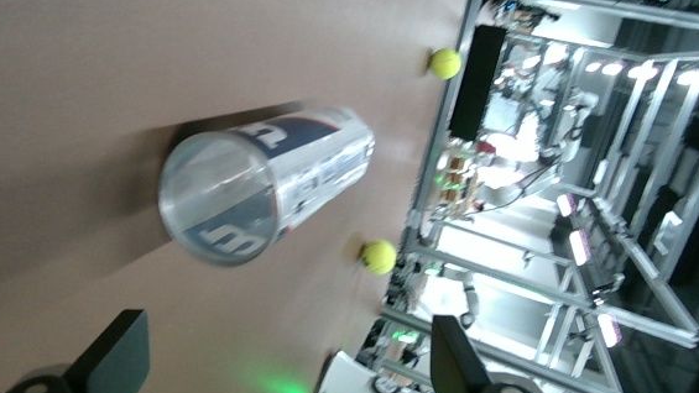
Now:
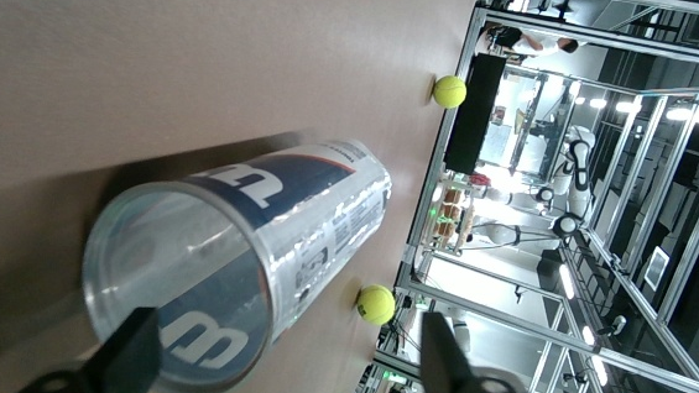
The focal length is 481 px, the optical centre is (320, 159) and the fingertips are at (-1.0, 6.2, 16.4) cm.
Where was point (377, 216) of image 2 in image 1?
[360, 164]
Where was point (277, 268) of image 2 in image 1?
[280, 185]
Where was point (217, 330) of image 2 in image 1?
[244, 236]
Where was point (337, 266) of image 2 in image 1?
[325, 196]
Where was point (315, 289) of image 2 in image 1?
[309, 206]
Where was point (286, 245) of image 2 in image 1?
[286, 171]
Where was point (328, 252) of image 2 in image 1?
[317, 181]
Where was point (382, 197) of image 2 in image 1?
[364, 150]
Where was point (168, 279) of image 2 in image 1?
[211, 201]
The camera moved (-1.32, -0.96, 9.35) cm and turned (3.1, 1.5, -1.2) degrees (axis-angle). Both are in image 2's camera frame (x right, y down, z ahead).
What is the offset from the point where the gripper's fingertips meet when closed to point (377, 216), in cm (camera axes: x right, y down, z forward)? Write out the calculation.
Same point in image 1: (360, 164)
Lens distortion: small
Without the rotation = (360, 164) rotated by (-3.1, -1.5, 1.2) degrees = (347, 191)
Parallax in x = 347 - 377 = -30 px
Pixels from centre = 347 - 320 = 27 px
Depth = (focal length * move right - pixels from centre * move ahead) / parallax = (481 * (-1.32) - 27 * 9.35) / (-30) = (-634.92 - 252.45) / (-30) = -887.37 / (-30) = 29.6 cm
Right of the camera = (x - centre x) * depth / focal length = (377 - 320) * 29.6 / 481 = 3.5 cm
Down from the camera = (y - centre y) * depth / focal length = (216 - 159) * 29.6 / 481 = 3.5 cm
From the fingertips = (right, down, depth) - fingertips = (3.5, 3.5, 29.6) - (-1.0, 6.2, 16.4) = (4.5, -2.7, 13.2) cm
If I closed now, would that point be between the fingertips? no
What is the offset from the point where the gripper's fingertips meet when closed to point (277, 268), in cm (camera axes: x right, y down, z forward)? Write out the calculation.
Same point in image 1: (280, 185)
Lens distortion: small
Without the rotation = (280, 185) rotated by (-3.1, -1.5, 1.2) degrees = (266, 210)
Parallax in y = 210 - 268 = -58 px
Pixels from centre = 210 - 159 = 51 px
Depth = (focal length * move down - pixels from centre * move ahead) / parallax = (481 * (-0.96) - 51 * 9.35) / (-58) = (-461.76 - 476.85) / (-58) = -938.61 / (-58) = 16.2 cm
Right of the camera = (x - centre x) * depth / focal length = (277 - 320) * 16.2 / 481 = -1.4 cm
Down from the camera = (y - centre y) * depth / focal length = (268 - 159) * 16.2 / 481 = 3.7 cm
From the fingertips = (right, down, depth) - fingertips = (-1.4, 3.7, 16.2) - (-1.0, 6.2, 16.4) = (-0.4, -2.5, -0.2) cm
If I closed now, would that point be between the fingertips? no
